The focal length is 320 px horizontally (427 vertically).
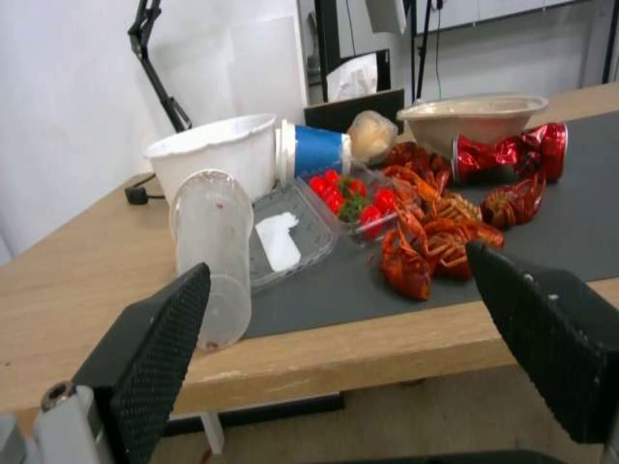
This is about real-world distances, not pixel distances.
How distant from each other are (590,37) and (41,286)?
12.549 feet

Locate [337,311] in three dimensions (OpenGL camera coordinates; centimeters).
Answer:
(2.2, -4.9, -27.0)

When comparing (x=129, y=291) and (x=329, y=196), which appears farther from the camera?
(x=329, y=196)

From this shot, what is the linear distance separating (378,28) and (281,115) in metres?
0.793

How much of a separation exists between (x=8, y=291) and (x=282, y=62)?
1.931 feet

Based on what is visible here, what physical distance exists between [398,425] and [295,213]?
85.1 centimetres

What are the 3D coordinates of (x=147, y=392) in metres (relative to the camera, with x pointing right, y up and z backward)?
(-0.042, -0.030, -0.079)

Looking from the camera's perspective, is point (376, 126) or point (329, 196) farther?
point (376, 126)

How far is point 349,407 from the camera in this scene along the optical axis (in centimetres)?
112.8

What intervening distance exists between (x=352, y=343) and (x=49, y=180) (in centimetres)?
99.6

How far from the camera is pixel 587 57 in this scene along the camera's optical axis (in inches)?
108.08

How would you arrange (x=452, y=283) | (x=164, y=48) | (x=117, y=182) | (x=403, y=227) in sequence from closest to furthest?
(x=452, y=283) < (x=403, y=227) < (x=164, y=48) < (x=117, y=182)

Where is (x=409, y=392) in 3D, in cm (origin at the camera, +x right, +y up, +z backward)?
(35.1, -42.5, -113.9)

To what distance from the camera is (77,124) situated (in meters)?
0.815

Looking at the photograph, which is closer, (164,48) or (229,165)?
(229,165)

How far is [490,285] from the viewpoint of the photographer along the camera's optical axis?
10.3 cm

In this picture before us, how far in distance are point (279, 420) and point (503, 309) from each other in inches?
45.42

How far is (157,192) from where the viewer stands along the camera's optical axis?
0.664m

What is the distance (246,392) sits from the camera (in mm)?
235

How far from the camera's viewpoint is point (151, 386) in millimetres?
81

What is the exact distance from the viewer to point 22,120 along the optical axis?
808 mm

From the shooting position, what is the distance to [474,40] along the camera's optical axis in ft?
8.881

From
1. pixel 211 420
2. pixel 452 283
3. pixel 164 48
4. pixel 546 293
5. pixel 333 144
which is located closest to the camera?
pixel 546 293
